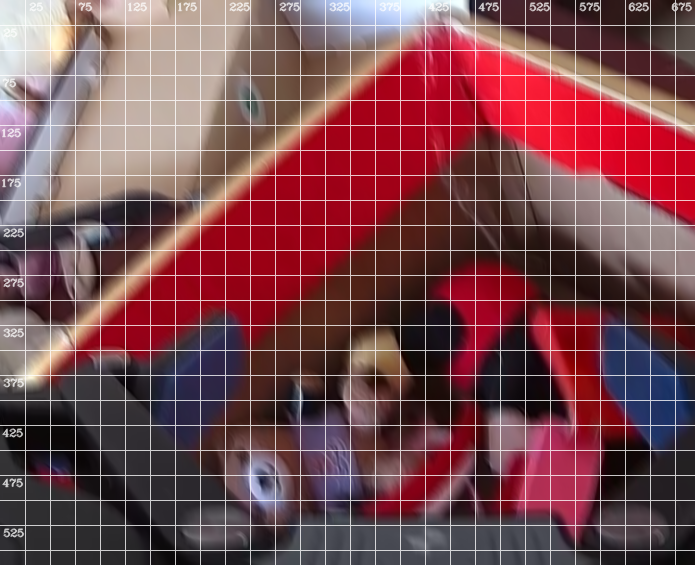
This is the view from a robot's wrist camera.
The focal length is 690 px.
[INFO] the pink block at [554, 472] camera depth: 12.2 inches
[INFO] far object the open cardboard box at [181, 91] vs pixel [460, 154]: The open cardboard box at [181, 91]
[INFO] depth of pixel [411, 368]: 15.3 inches
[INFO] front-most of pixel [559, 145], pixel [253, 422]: Pixel [559, 145]
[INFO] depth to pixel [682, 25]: 48.4 inches
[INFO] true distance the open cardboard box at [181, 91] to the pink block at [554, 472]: 18.6 inches
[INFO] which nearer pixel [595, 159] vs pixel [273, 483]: Pixel [595, 159]
